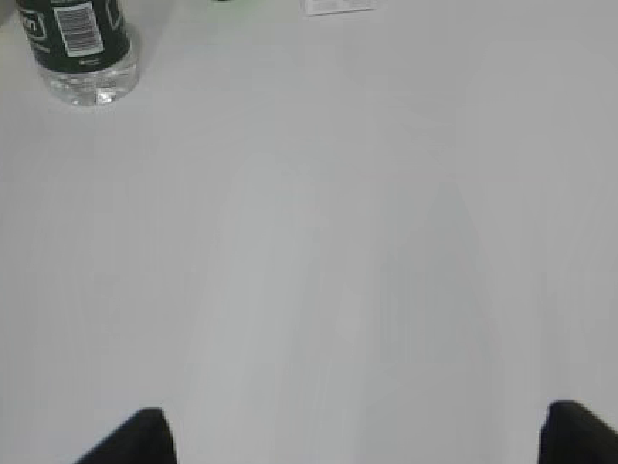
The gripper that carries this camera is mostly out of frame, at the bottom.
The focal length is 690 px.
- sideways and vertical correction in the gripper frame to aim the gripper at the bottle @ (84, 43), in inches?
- The alignment correction needed for the bottle @ (84, 43) in the gripper's frame is 5.9 inches left and 1.9 inches up.
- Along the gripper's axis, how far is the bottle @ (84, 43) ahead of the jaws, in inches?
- Roughly 12.7 inches.
